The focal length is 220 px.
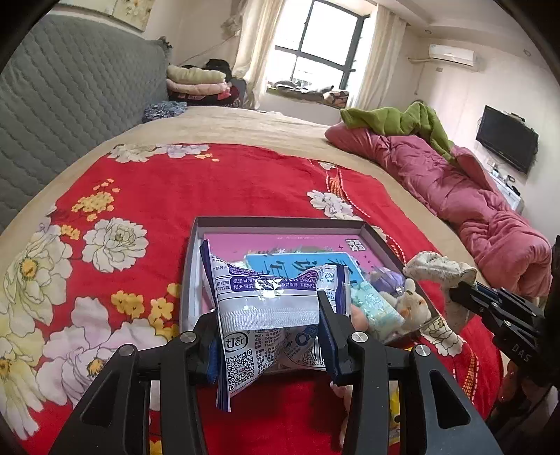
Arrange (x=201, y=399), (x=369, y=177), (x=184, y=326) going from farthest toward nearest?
(x=369, y=177), (x=184, y=326), (x=201, y=399)

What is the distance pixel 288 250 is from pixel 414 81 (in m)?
3.78

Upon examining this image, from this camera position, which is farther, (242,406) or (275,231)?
(275,231)

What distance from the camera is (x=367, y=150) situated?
3.066ft

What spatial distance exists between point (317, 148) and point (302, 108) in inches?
82.70

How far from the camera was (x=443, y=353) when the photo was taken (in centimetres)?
20.5

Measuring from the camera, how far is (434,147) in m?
0.81

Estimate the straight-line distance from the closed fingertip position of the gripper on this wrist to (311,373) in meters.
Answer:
0.11

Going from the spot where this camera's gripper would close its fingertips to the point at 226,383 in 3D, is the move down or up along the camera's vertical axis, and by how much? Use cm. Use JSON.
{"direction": "down", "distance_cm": 3.0}

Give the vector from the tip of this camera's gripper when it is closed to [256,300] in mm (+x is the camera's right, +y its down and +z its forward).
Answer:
(-9, -9, -39)

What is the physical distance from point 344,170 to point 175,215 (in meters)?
0.54

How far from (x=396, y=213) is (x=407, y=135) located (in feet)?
2.19

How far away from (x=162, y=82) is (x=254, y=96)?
1281mm

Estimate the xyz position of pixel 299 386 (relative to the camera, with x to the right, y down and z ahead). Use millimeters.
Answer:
(21, 136, 167)

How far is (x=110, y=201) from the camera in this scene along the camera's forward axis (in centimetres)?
29.7

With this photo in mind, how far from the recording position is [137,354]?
6.2 centimetres

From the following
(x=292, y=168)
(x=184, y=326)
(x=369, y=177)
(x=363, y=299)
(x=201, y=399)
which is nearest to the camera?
(x=201, y=399)

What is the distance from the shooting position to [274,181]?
0.48 meters

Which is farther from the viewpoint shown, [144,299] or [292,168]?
[292,168]

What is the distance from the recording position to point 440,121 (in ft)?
2.58

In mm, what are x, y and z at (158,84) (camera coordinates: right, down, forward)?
(-778, -1028, 991)

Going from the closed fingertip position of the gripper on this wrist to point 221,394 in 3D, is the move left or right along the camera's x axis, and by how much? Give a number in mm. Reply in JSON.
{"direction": "left", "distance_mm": 25}

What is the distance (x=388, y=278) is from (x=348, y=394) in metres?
0.17

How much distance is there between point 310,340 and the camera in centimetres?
10.9

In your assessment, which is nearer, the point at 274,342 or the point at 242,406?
the point at 274,342

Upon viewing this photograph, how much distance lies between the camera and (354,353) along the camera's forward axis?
0.236ft

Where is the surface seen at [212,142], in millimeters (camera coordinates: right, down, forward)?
(-217, -331, 658)
